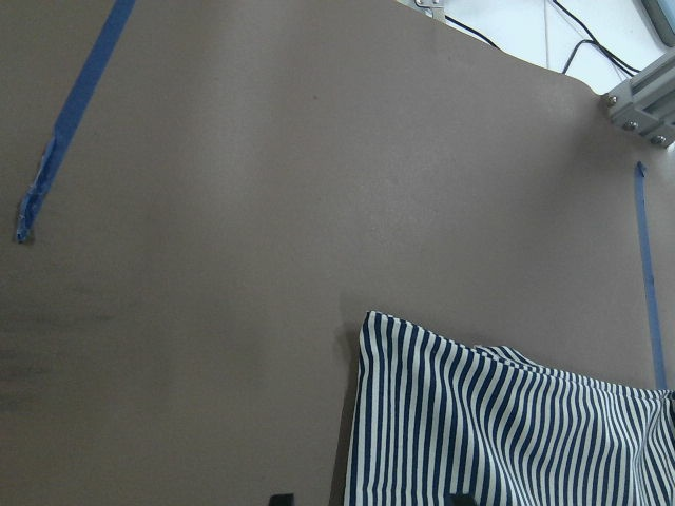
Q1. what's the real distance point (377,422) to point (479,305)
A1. That's roughly 0.10m.

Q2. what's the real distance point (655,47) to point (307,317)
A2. That's roughly 0.73m.

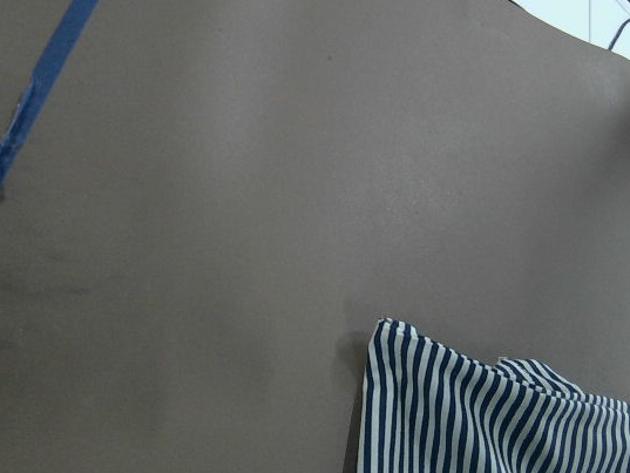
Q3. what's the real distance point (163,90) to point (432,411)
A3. That's roughly 0.20m.

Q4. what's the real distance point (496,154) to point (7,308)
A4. That's roughly 0.27m.

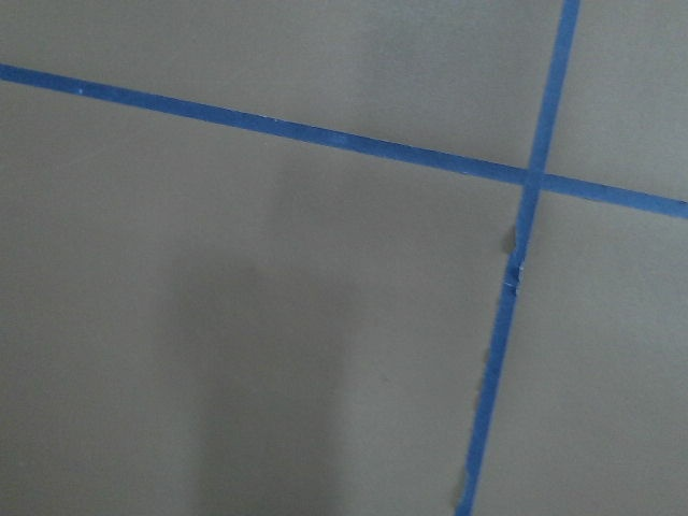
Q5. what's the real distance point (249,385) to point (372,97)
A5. That's roughly 0.19m.

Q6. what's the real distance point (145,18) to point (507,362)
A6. That's roughly 0.31m.

